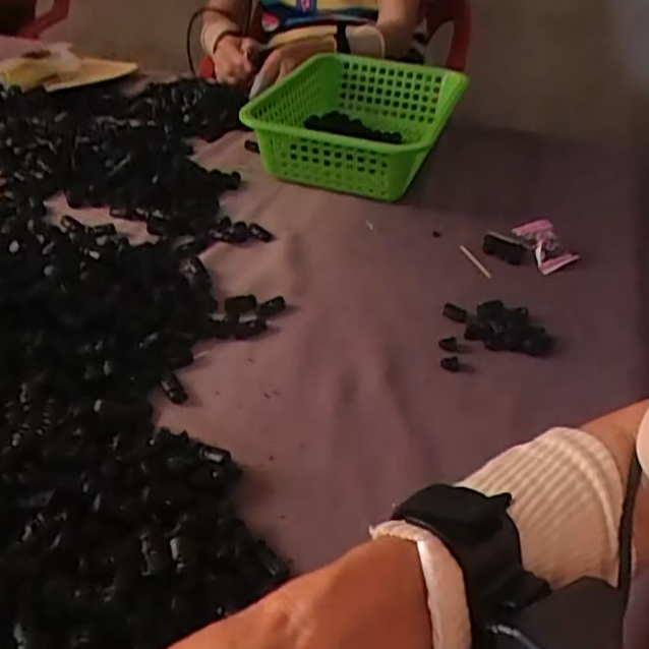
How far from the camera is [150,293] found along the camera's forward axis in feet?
1.862

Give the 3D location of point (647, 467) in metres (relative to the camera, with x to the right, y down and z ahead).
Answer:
(0.145, 0.064, 0.300)

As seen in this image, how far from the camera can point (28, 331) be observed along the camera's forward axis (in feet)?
1.574

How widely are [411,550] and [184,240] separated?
0.484 meters

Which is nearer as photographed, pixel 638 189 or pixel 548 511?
pixel 548 511

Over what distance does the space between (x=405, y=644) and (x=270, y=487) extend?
208mm

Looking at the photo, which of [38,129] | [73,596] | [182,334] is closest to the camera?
[73,596]

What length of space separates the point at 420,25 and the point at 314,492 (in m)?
1.005

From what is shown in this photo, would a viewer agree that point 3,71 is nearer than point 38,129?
No

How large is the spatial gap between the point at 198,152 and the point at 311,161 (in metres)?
0.171

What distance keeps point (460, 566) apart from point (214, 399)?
11.43 inches

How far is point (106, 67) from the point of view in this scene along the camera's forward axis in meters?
1.035

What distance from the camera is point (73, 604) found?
31.2cm

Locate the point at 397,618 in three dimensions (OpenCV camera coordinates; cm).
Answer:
(2.5, 10.2, 23.1)

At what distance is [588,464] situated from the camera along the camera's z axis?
0.986ft

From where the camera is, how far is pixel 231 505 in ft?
1.343

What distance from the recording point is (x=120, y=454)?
404mm

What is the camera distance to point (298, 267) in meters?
0.641

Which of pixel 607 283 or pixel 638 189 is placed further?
pixel 638 189

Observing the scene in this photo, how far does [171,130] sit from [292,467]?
57.0cm

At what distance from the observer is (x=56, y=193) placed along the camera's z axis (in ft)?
2.408

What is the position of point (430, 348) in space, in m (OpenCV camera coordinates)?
(0.089, 0.020, 0.560)

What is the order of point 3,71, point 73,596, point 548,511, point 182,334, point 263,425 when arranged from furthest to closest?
point 3,71
point 182,334
point 263,425
point 73,596
point 548,511
